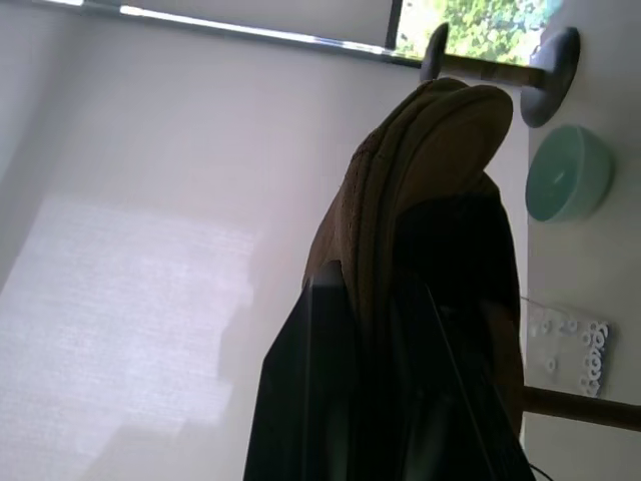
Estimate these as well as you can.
Input: What is the distance between the camera and the spot at x=136, y=348?
Output: Approx. 69.8 cm.
Input: what is distance of the spot at x=54, y=438 to the camera
Output: Approx. 64.7 cm.
Input: Please tell me whether the spot at x=123, y=390 or the spot at x=580, y=207 is farther from the camera.
Output: The spot at x=123, y=390.
Input: What's the range from the camera to the spot at x=74, y=257?
Output: Approx. 72.6 cm.
Input: What's the depth of the spot at x=203, y=21 in this frame?
Output: Approx. 84.4 cm.
